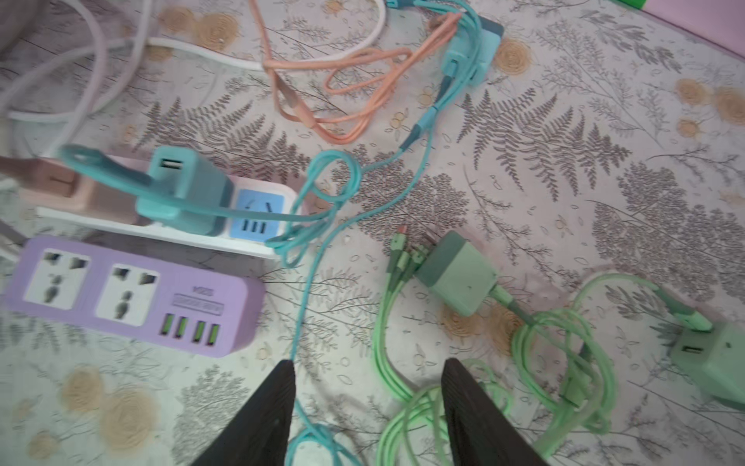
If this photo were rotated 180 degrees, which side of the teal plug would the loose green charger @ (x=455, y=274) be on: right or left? Left.
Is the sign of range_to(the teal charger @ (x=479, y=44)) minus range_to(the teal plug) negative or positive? Positive.
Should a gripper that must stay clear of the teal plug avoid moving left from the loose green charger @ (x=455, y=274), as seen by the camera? Yes.
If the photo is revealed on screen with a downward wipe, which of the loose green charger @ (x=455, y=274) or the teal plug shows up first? The teal plug.
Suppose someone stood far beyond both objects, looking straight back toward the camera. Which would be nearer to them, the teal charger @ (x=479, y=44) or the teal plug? The teal charger.
